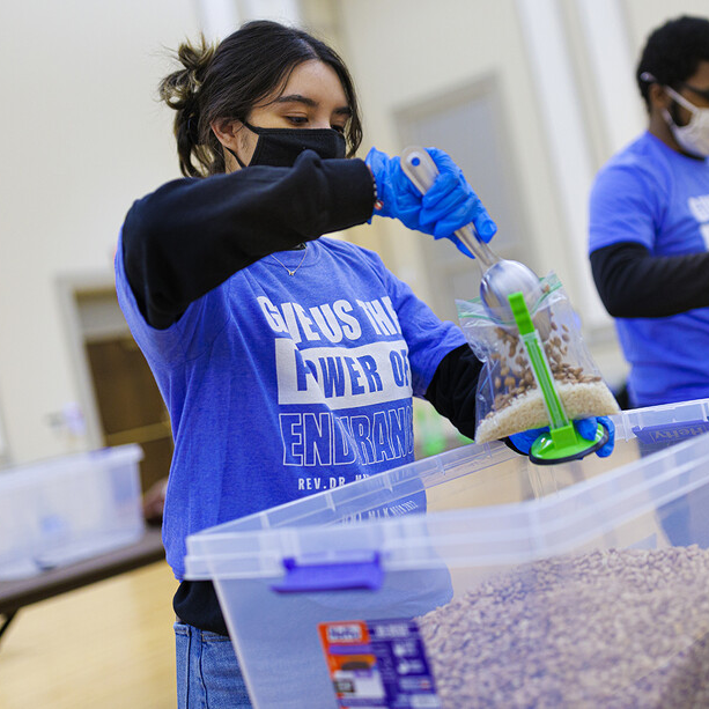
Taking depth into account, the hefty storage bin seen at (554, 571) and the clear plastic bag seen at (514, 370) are 0.3m apart.
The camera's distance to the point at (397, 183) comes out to 1.4m.
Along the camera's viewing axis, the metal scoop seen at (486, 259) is 1.4m out.
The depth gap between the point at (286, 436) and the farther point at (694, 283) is 0.8m.
